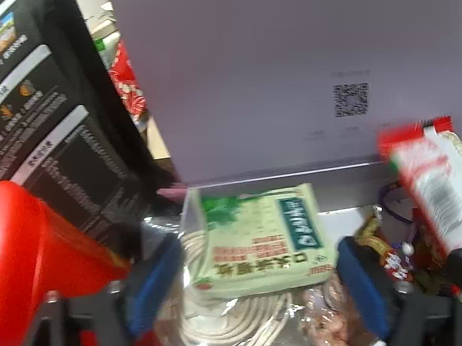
**Question:** Looking at the green snack packet near (263, 241), how wide is it? In centimeters, please.
**Answer:** 6.2 cm.

